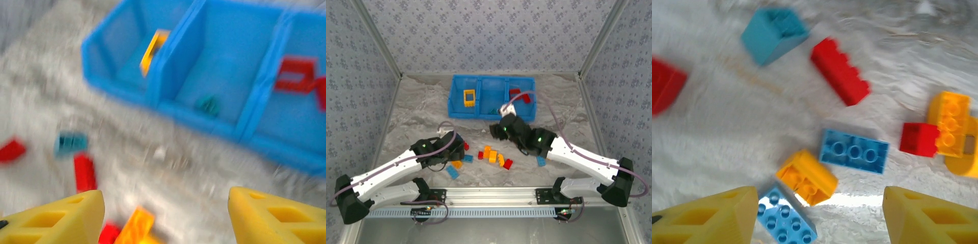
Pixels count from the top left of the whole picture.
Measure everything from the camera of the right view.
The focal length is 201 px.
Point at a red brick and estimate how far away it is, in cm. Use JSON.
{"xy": [839, 78], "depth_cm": 17.7}
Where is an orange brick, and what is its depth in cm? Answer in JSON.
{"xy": [808, 176], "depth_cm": 17.0}
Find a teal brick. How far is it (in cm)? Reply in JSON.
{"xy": [775, 35], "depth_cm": 16.2}
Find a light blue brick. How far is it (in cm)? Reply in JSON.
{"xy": [785, 221], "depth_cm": 18.4}
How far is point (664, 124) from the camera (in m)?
0.187
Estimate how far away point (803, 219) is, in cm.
19.0
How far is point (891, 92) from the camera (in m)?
0.216
